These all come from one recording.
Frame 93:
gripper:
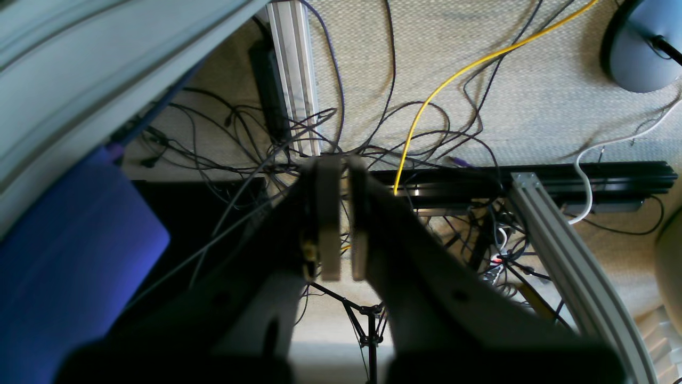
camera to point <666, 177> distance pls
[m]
0.616 meters.
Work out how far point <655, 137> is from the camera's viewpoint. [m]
0.600 meters.
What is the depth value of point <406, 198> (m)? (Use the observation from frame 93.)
0.675 meters.
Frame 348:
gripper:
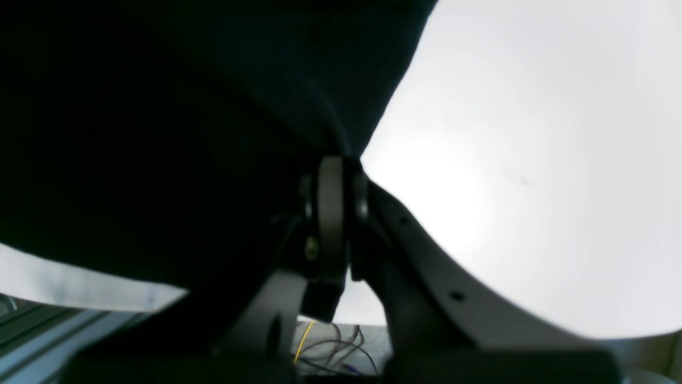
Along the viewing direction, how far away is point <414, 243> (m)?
0.073 meters.
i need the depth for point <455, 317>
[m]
0.051 meters.
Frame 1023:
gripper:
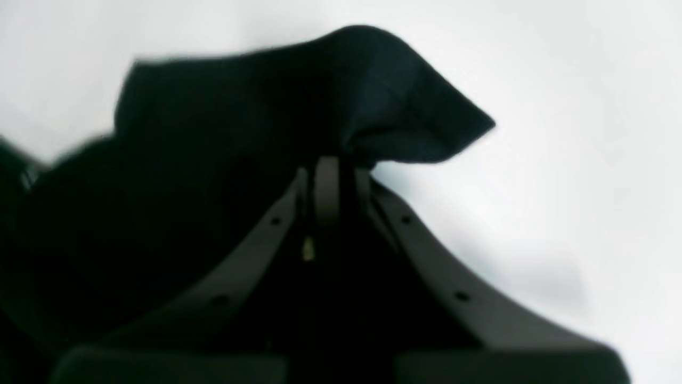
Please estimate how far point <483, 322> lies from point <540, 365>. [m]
0.013 meters.
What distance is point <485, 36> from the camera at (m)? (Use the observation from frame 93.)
0.480 meters.
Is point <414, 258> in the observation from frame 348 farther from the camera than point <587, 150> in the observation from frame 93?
No.
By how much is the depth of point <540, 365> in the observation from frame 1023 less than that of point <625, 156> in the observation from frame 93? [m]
0.596 meters.
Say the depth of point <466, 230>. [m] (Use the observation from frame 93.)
0.773 meters.
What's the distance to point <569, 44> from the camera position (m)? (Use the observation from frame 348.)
0.184 meters.
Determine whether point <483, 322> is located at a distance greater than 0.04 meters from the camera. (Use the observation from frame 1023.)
Yes.
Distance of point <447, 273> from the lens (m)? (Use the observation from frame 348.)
0.063 meters.
